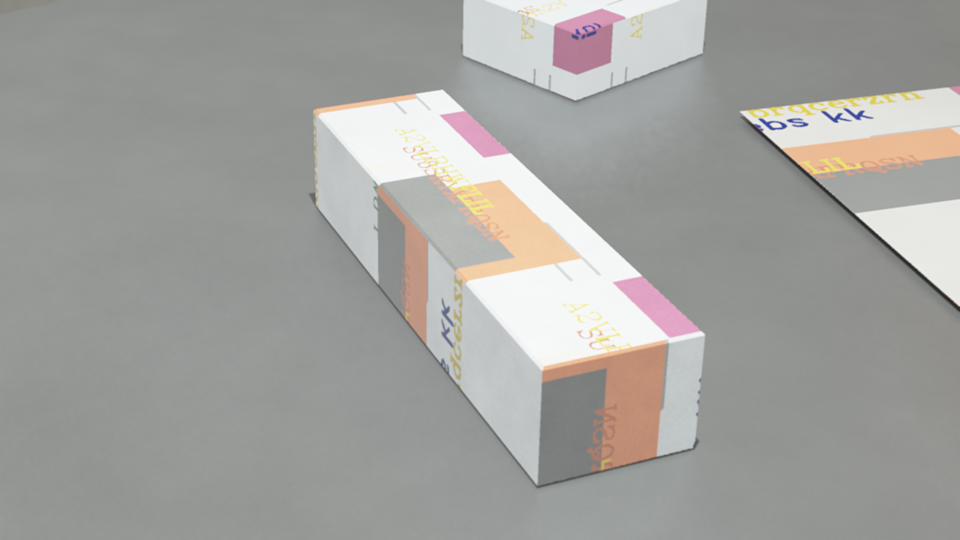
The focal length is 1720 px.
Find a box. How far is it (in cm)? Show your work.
Pixel: (508, 288)
Endpoints: (424, 341), (580, 218)
Span in pixels = sqrt((580 - 424)**2 + (341 - 218)**2) = 199 px
True span ~ 5.9 cm
Distance = focal length * true span / span in pixels = 1720 * 5.9 / 199 = 51.0 cm
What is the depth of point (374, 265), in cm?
54.5
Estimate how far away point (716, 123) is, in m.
0.66
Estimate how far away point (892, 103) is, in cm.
67.8
